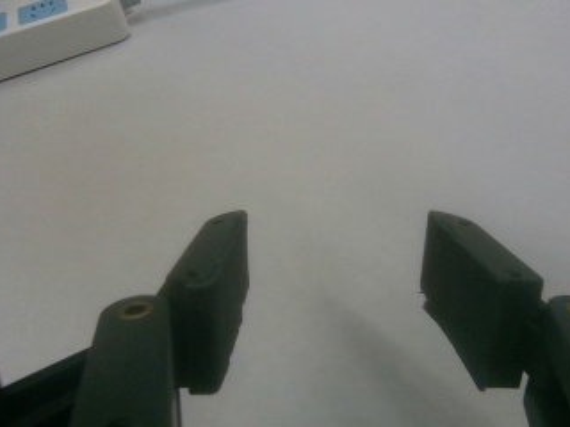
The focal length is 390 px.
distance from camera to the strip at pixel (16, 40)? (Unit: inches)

Roughly 10.7 inches

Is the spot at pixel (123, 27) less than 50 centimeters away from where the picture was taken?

Yes

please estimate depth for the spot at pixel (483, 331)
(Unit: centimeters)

Roughly 7.6 centimeters

